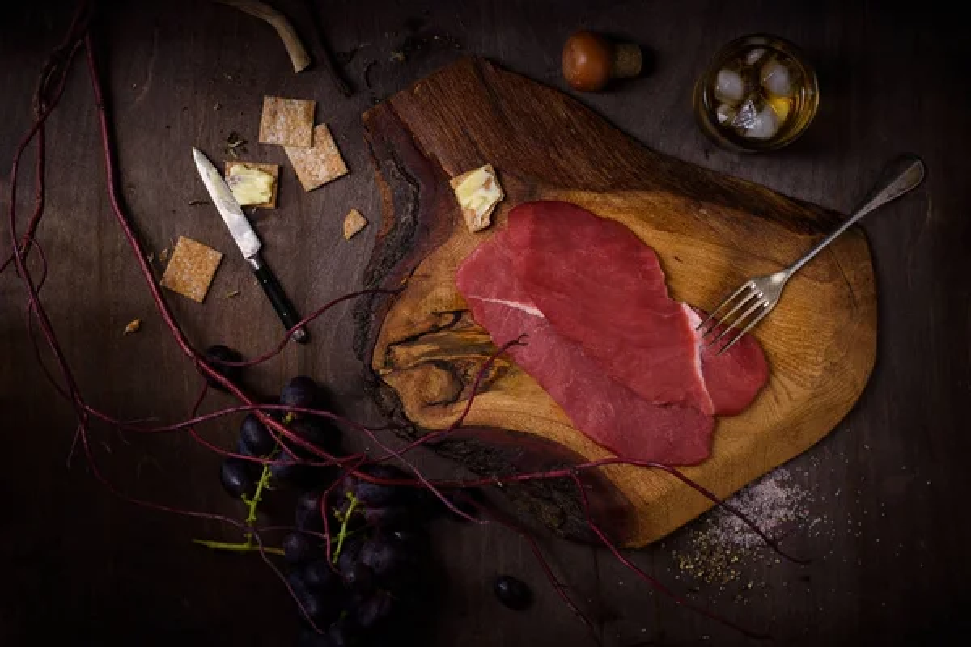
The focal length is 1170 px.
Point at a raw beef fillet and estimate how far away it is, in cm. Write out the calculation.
Location: (606, 332)
Edge pixels: (496, 235), (712, 426)
Size in pixels = sqrt((712 - 496)^2 + (426 - 235)^2) = 288 px
Actual size: about 19.6 cm
Depth = focal length * actual size / size in pixels = 1170 * 19.6 / 288 = 79.6 cm
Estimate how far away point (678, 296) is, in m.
0.801
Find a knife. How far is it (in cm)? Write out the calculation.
Location: (246, 241)
Edge pixels: (195, 148), (303, 342)
Size in pixels = sqrt((303 - 195)^2 + (342 - 148)^2) = 222 px
Actual size: about 16.0 cm
Depth = focal length * actual size / size in pixels = 1170 * 16.0 / 222 = 84.3 cm
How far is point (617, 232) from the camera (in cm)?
79.0
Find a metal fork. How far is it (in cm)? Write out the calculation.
Location: (774, 283)
Edge pixels: (706, 342), (920, 160)
Size in pixels = sqrt((920 - 706)^2 + (342 - 160)^2) = 281 px
Actual size: about 19.1 cm
Depth = focal length * actual size / size in pixels = 1170 * 19.1 / 281 = 79.5 cm
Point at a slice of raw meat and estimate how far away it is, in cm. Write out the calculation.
Location: (576, 369)
Edge pixels: (460, 269), (693, 463)
Size in pixels = sqrt((693 - 460)^2 + (463 - 269)^2) = 303 px
Actual size: about 20.5 cm
Depth = focal length * actual size / size in pixels = 1170 * 20.5 / 303 = 79.2 cm
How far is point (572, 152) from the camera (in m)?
0.811
